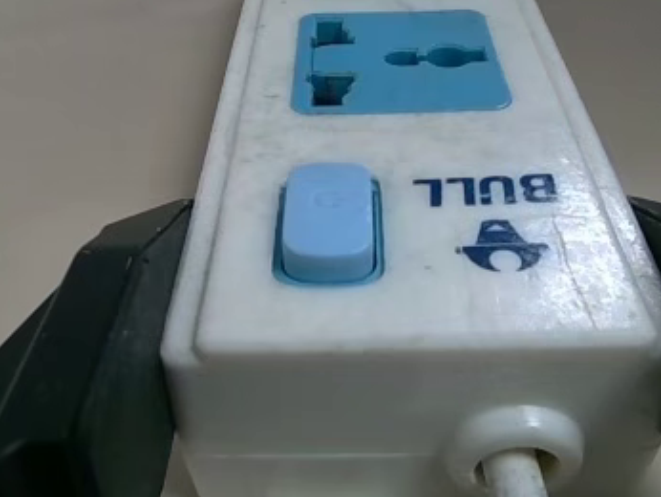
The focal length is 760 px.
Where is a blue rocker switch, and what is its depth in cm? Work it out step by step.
Pixel: (327, 222)
Opposite edges: (277, 224), (381, 224)
Apparent size = 381 − 277 = 104 px
Real size ≈ 1.2 cm
Distance from the camera = focal length × real size / apparent size = 760 × 1.2 / 104 = 8.8 cm
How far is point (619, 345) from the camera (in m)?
0.075
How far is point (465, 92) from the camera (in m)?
0.111
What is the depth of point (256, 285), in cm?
8.2
